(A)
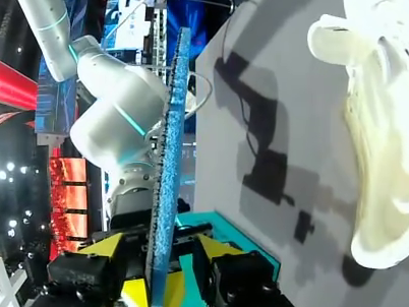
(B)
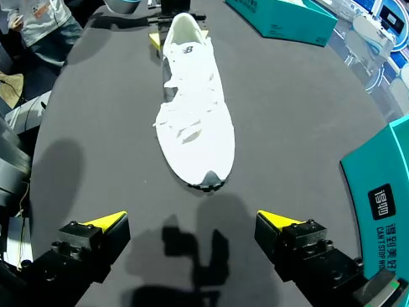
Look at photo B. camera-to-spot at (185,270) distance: 0.20 metres.
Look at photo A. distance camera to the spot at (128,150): 0.31 metres.
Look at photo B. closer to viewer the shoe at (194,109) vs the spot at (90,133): The shoe at (194,109).
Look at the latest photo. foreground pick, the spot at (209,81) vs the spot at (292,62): The spot at (209,81).
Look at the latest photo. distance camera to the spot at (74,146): 0.26 metres.
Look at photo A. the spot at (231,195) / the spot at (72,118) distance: 2.09 metres.
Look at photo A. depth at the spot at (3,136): 3.43 metres.
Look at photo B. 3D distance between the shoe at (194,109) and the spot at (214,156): 0.06 metres.
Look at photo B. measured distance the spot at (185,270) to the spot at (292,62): 0.52 metres.
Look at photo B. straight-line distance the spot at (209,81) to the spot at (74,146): 0.26 metres.
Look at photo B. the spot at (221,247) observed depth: 0.22 metres.
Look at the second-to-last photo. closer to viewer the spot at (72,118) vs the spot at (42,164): The spot at (72,118).
